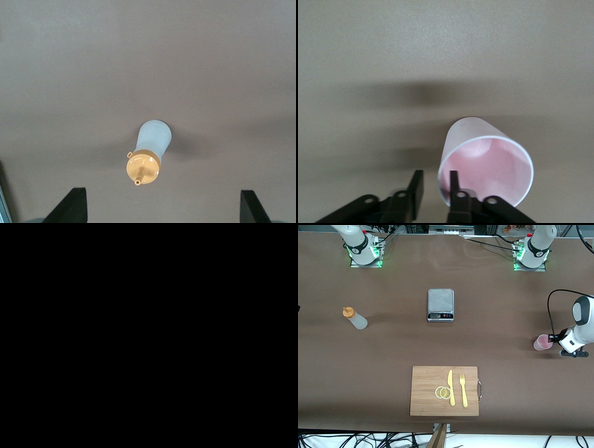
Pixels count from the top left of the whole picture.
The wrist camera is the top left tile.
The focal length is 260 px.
sideways move to the bottle at pixel column 148, row 153:
4.2 cm to the left
camera-to-bottle at pixel column 148, row 153 distance:
42.5 cm
